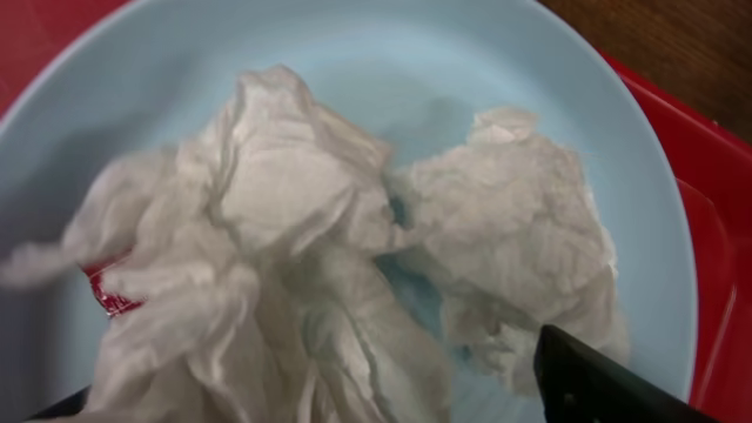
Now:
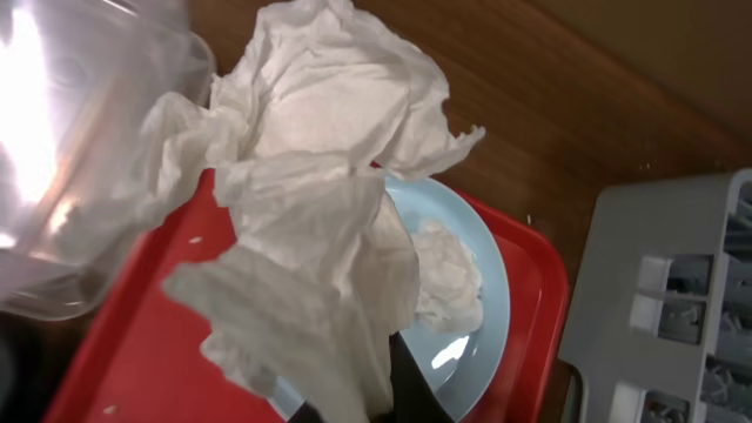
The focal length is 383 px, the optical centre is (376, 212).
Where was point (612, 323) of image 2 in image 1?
out of view
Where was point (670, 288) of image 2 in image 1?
out of view
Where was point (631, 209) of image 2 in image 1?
out of view
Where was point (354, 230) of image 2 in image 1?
moved
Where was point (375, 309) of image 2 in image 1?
moved
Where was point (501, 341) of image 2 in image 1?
hidden
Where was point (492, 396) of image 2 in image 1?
out of view
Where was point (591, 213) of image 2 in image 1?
out of view
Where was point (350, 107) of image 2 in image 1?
moved
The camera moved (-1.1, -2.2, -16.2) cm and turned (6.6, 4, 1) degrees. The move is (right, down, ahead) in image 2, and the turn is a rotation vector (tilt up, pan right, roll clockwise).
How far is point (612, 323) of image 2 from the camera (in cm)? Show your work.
Same point in image 1: out of view, so can't triangulate
Depth by eye ≈ 28.7 cm
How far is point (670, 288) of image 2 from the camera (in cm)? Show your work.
Same point in image 1: out of view, so can't triangulate
Depth by eye ≈ 26.4 cm
